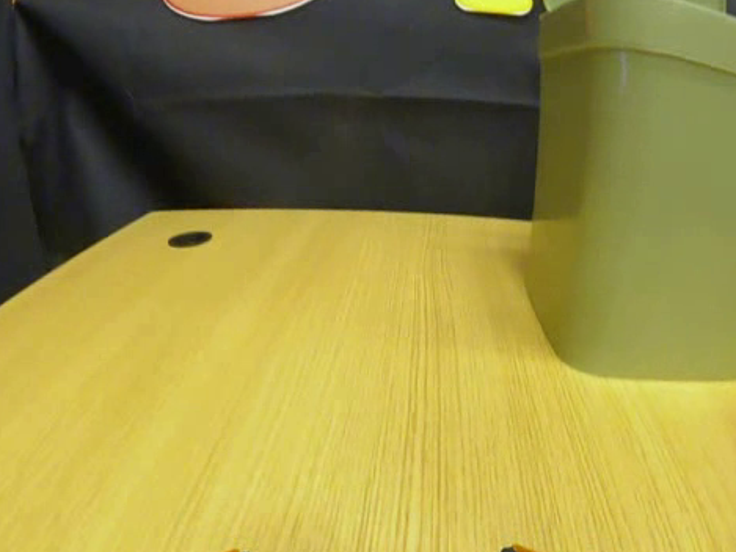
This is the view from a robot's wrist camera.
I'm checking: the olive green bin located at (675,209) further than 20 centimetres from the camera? Yes
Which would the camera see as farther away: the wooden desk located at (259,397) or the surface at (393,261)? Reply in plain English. Of the wooden desk located at (259,397) and the surface at (393,261), the one with the larger depth is the surface at (393,261).
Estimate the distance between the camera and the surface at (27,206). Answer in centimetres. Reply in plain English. By my estimate, the surface at (27,206) is 70 centimetres from the camera.
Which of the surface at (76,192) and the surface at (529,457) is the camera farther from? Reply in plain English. When the surface at (76,192) and the surface at (529,457) are compared by camera distance, the farther is the surface at (76,192).
